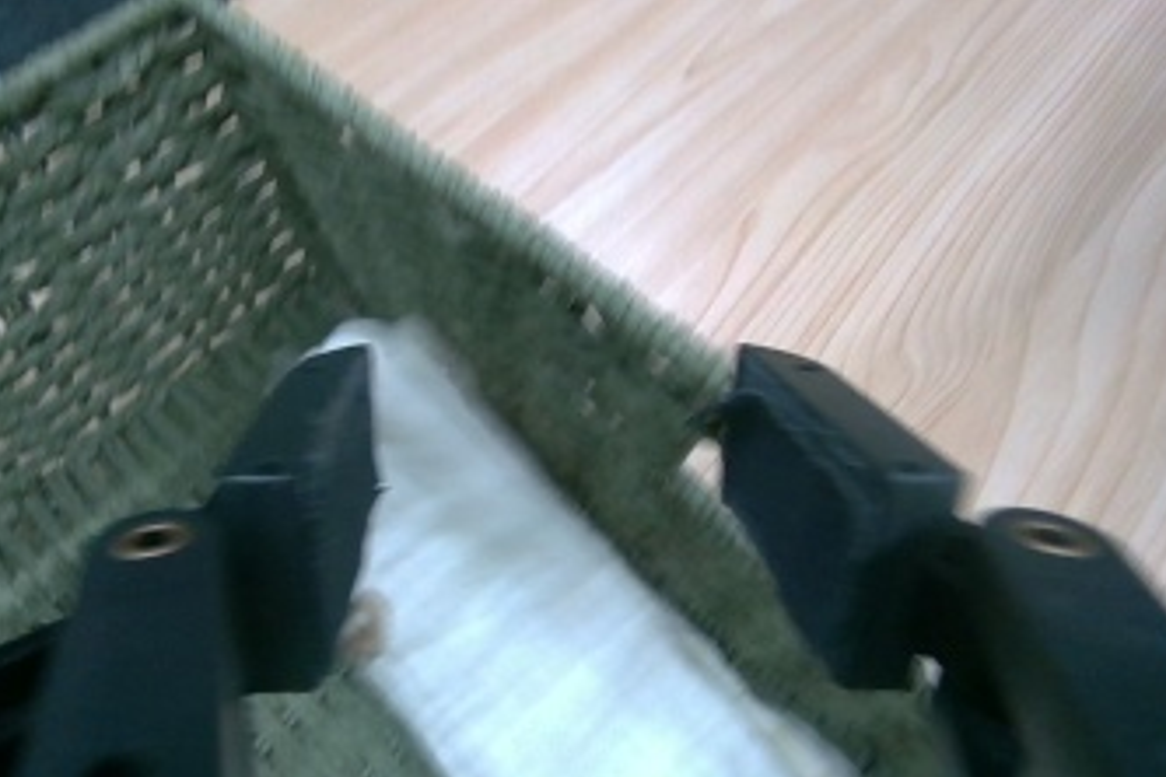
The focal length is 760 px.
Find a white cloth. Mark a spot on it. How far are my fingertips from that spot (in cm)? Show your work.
Where the fingertips would meet: pixel (565, 430), depth ≈ 11.2 cm
White cloth: pixel (586, 722), depth ≈ 20.2 cm
Ahead = object depth - fingertip depth = 20.2 - 11.2 = 9.0 cm
Right of the fingertips ≈ 1.4 cm
Down from the fingertips ≈ 7.9 cm
Distance = sqrt(ahead^2 + right^2 + down^2) = sqrt(9.0^2 + 1.4^2 + 7.9^2) = 12.1 cm
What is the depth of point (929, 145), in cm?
29.7
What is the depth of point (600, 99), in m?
0.312
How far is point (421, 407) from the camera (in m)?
0.233
